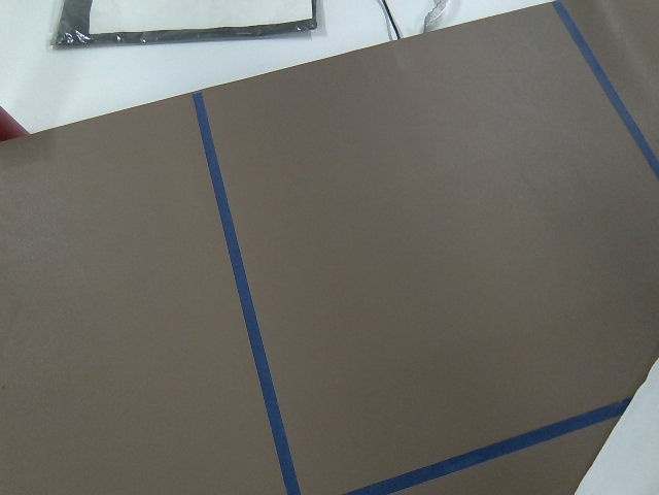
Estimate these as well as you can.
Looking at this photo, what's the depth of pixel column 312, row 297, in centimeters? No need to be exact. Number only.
42

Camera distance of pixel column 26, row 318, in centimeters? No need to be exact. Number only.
42

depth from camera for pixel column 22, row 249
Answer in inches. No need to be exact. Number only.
17

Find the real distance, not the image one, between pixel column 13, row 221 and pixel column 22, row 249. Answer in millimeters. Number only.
31

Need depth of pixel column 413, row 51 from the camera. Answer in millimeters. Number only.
502

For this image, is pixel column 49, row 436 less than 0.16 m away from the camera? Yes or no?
No.

